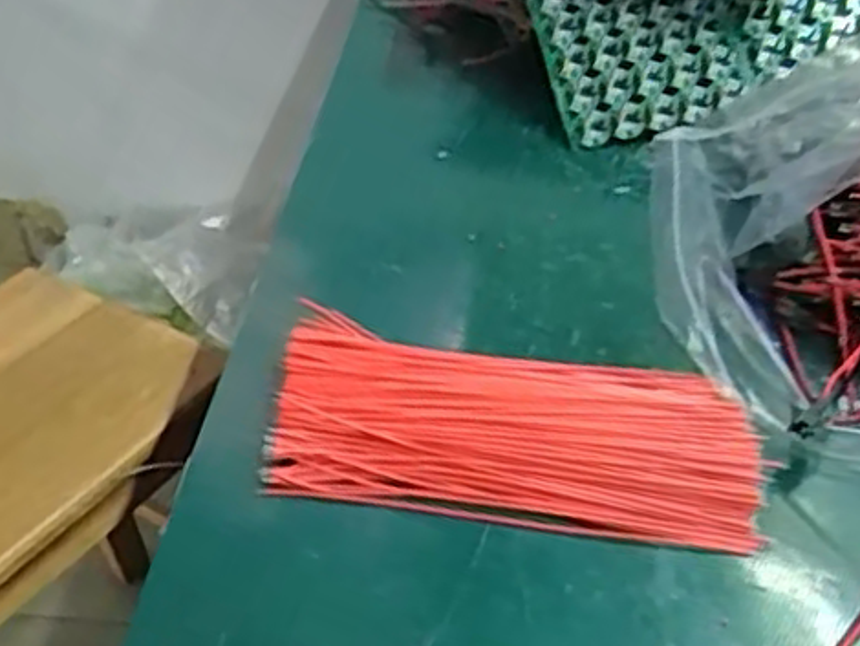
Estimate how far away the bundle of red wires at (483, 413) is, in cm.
40.9
